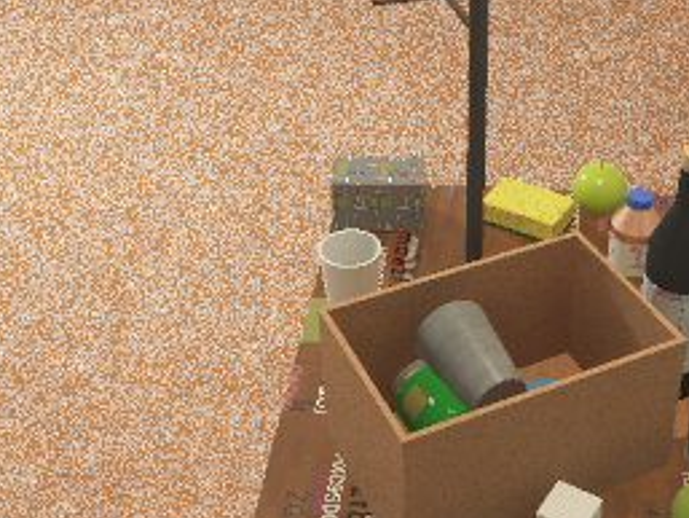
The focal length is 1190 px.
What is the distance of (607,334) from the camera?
1.254 meters

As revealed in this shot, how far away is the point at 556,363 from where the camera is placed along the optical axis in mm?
1346

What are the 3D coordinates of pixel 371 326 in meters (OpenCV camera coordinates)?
(0.029, 0.068, 1.215)

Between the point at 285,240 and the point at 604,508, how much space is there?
153.9 cm

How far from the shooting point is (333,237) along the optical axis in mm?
1387

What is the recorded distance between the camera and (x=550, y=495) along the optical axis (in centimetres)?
113.7

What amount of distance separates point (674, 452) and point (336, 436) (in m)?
0.354

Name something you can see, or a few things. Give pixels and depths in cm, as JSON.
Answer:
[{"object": "sponge", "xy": [529, 210], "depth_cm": 153.3}, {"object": "box", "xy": [379, 191], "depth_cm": 153.4}]

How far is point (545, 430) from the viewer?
1.104 metres

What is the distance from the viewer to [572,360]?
134.8 cm

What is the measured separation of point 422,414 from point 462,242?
41.6 cm

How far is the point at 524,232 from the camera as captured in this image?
60.68 inches

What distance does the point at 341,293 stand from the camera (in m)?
1.365

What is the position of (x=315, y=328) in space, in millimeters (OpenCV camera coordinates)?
(-32, 82, 1424)
